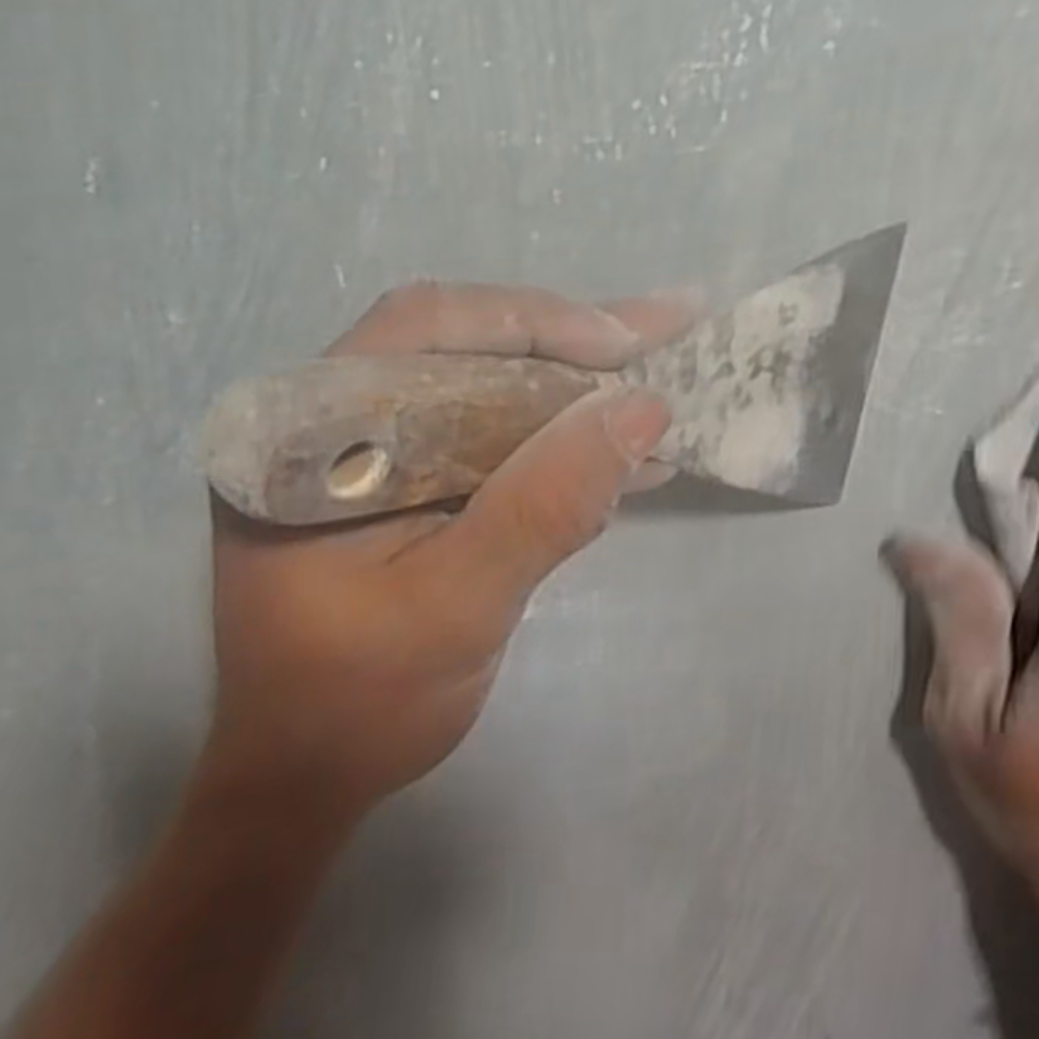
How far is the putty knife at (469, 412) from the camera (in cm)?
22.1
